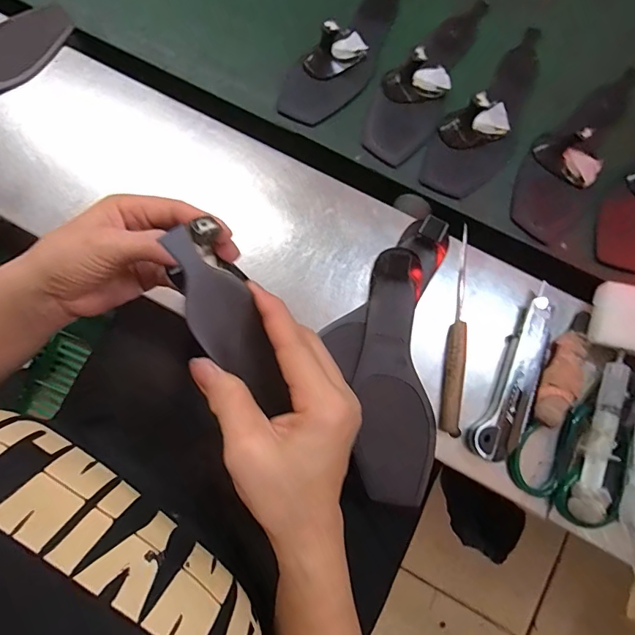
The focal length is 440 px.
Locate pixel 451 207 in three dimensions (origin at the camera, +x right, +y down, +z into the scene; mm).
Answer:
(142, -117, 461)

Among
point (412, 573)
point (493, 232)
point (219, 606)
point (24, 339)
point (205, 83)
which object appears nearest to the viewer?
point (219, 606)

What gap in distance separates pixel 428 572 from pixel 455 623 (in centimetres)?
14.1

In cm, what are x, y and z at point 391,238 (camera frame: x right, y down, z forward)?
(7.2, -7.7, 42.8)

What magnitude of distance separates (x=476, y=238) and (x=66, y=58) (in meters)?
0.49

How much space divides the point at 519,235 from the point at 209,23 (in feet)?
1.46

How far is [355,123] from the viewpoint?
1.581 feet

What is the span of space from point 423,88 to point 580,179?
0.637 feet

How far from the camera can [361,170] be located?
0.47 m

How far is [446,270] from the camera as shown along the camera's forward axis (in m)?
0.43

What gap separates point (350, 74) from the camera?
493 millimetres

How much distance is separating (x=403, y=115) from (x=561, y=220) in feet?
0.66

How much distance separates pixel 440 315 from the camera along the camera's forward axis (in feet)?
1.38

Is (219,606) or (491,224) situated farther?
(491,224)

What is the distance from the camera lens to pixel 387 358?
0.40 m

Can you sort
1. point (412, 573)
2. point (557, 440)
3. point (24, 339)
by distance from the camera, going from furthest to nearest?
point (412, 573), point (557, 440), point (24, 339)

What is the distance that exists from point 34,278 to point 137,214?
0.253 ft

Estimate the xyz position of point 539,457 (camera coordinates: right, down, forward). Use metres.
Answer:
(0.201, 0.127, 0.394)

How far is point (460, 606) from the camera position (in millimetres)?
1107

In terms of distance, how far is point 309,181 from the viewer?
449 millimetres

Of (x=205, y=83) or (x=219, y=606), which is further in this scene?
(x=205, y=83)

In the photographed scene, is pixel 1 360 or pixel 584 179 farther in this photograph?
pixel 584 179

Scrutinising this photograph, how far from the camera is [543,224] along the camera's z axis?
44.9 cm
